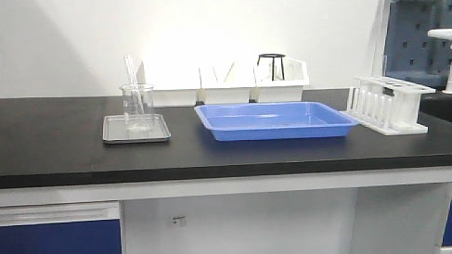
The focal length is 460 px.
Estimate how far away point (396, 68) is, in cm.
153.4
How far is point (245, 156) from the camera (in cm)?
86.8
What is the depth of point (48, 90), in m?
1.45
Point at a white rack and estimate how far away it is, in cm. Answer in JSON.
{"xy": [384, 102], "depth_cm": 102.4}
